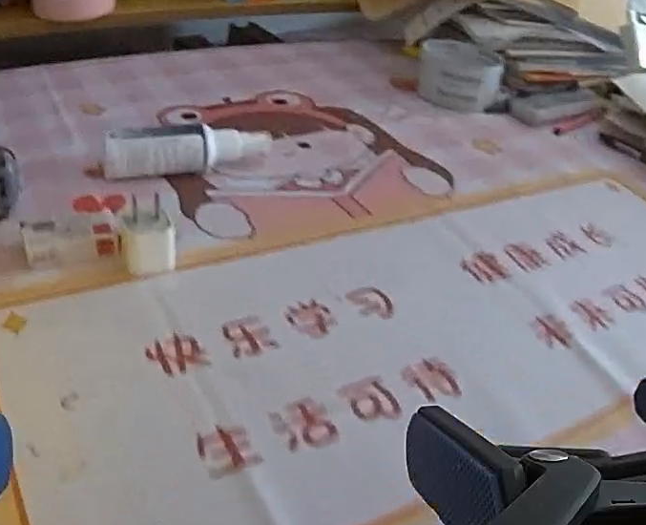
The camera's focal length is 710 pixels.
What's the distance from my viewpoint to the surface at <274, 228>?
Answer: 43.5 centimetres
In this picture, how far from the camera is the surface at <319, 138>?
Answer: 54.9 centimetres
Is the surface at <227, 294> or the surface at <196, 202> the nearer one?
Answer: the surface at <227, 294>
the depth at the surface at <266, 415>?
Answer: 30.9 centimetres
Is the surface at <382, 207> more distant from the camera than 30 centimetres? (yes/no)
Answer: yes
